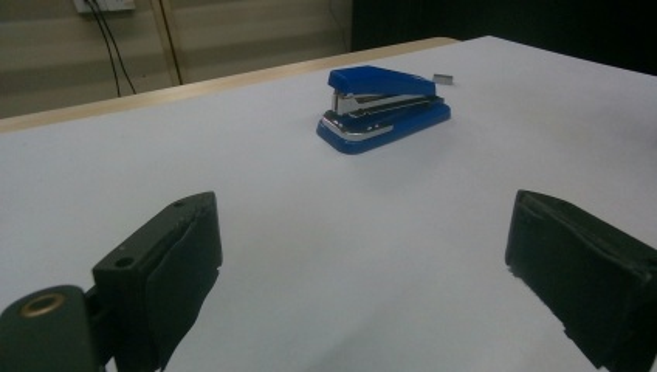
What's the range from the camera to pixel (321, 214)? (in centimetres) 22.3
Tell me how far it is between pixel (321, 214) and pixel (45, 22). (in centimetres) 129.7
Compute the depth difference, pixel (264, 103) minus pixel (257, 239). (in centimetres) 15.3
Of pixel (45, 22) and pixel (639, 86), which lies nearer to the camera? pixel (639, 86)
Which one's nearer, pixel (140, 124) or pixel (493, 247)? pixel (493, 247)
Find the distance between pixel (140, 124) and pixel (264, 103). (in centimetres) 12.1
distance pixel (257, 239) and pixel (639, 86)
(in centimetres) 50.9
